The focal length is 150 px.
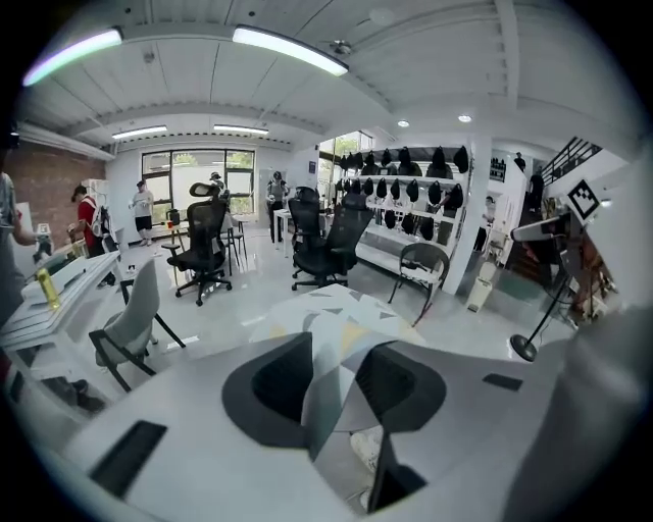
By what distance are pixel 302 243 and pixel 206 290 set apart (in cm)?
127.1

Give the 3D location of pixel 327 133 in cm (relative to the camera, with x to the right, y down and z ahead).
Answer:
(-4.0, -311.9, 317.4)

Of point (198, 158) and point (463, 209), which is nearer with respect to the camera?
point (463, 209)

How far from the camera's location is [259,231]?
3972mm

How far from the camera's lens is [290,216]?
7.791ft

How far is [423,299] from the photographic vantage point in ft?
5.766

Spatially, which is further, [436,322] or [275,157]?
[275,157]

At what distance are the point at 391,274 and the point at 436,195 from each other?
53.00 inches

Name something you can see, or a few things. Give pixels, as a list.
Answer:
- cloth (329, 393)

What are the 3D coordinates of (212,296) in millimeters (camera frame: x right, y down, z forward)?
(-1271, 407, 1435)

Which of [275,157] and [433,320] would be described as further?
[275,157]

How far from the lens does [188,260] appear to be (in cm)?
117.6

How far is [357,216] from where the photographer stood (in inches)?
60.30

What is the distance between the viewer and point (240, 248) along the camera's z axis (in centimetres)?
275.5

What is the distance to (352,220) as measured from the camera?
1.568 metres

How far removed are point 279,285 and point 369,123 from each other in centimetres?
337.8

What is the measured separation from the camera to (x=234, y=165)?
379.0cm

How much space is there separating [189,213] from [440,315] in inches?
105.52
